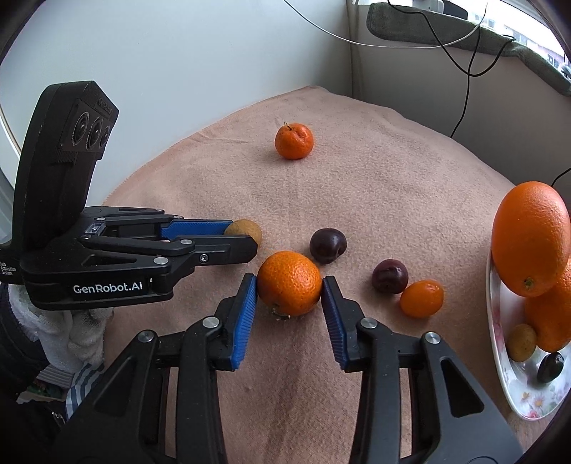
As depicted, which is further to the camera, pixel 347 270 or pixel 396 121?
pixel 396 121

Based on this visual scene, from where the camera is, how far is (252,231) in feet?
0.505

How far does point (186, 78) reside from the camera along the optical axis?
0.232 m

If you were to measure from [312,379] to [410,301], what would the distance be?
73 millimetres

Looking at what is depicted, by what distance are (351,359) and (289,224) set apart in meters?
0.124

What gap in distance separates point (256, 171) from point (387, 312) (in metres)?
0.181

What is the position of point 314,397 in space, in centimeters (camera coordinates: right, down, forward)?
(1.5, 9.6, 9.4)

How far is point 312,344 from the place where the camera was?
0.379ft

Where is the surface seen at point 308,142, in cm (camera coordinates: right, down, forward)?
(2.2, -8.6, 21.7)

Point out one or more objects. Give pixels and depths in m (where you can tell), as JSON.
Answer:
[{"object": "small brown fruit", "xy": [521, 342]}, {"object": "white flowered plate", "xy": [500, 357]}, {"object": "stemmed mandarin", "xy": [294, 141], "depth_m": 0.212}, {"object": "small oval orange fruit", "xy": [421, 298], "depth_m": 0.106}]

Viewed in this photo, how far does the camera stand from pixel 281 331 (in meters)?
0.124

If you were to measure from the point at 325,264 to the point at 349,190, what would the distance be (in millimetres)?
77

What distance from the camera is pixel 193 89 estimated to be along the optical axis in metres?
0.249

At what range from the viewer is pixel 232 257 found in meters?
0.135

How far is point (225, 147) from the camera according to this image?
26.8cm

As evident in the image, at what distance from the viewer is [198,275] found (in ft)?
0.512

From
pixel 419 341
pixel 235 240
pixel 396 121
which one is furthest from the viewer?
pixel 396 121

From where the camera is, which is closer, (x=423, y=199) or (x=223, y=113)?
(x=423, y=199)
